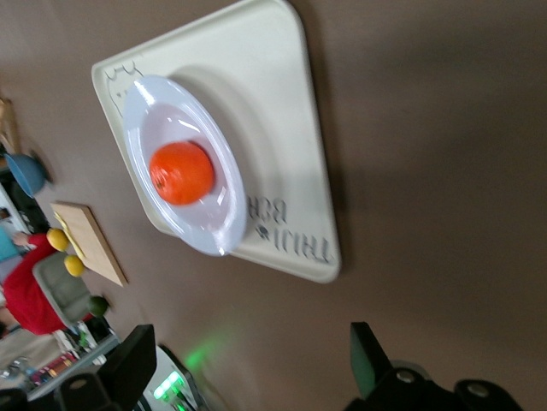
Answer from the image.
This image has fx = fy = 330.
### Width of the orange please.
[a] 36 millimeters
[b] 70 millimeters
[b] 70 millimeters

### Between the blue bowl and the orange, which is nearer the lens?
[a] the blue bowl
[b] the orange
[b] the orange

